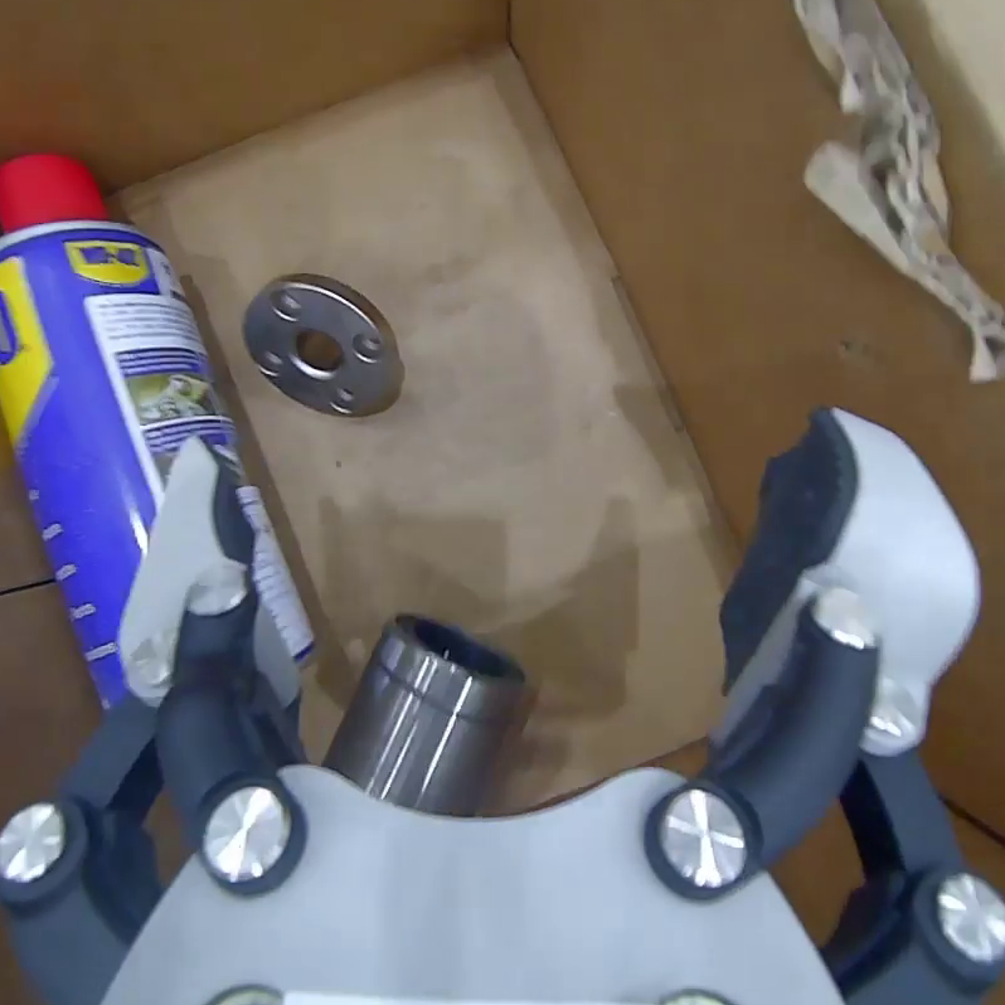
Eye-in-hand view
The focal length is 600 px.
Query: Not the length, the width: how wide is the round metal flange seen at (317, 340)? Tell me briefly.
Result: About 60 mm.
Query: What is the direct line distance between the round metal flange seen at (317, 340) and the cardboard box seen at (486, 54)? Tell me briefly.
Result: Roughly 142 mm in a straight line.
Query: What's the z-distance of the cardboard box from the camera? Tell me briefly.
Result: 247 mm or so.
